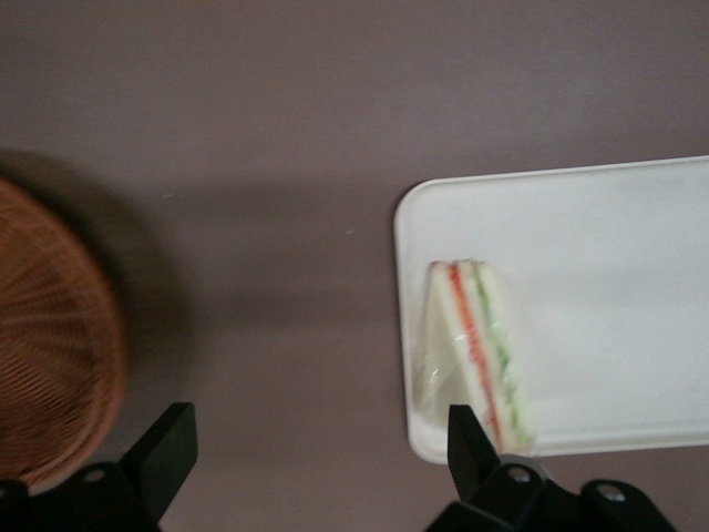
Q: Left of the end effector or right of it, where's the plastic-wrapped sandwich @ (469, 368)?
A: Right.
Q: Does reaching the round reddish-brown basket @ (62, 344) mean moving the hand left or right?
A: Left.
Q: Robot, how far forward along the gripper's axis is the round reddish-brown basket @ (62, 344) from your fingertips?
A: 20.5 centimeters.
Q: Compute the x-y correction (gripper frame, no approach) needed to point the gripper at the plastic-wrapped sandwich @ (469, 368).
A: 10.0 centimeters to the right and 5.0 centimeters down.
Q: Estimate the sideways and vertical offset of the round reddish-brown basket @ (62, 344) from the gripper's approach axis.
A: 24.4 centimeters to the left and 4.5 centimeters down.
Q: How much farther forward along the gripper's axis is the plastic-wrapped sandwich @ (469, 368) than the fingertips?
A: 16.2 centimeters.
